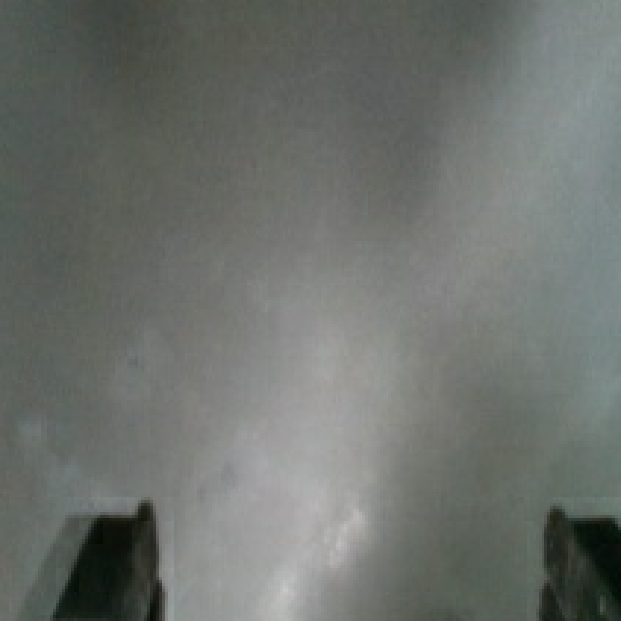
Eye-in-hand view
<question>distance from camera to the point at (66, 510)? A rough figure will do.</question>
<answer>14 cm</answer>
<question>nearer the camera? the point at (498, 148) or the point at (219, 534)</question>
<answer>The point at (498, 148)</answer>
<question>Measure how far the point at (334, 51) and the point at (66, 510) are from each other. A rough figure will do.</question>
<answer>11 cm</answer>
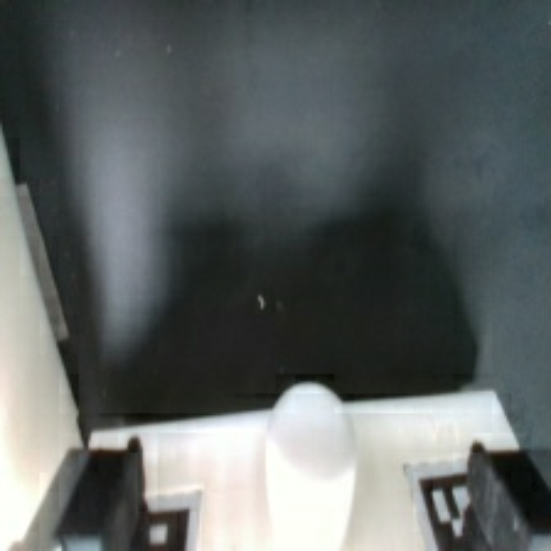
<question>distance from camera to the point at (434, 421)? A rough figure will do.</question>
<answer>11 cm</answer>
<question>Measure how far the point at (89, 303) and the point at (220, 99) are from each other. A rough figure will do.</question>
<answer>5 cm</answer>
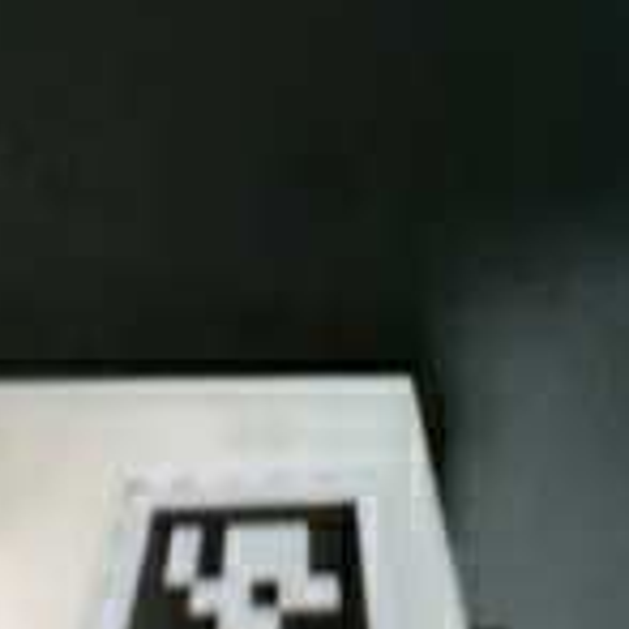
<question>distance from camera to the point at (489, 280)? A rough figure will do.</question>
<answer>9 cm</answer>
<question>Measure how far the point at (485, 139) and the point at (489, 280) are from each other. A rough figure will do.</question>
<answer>1 cm</answer>
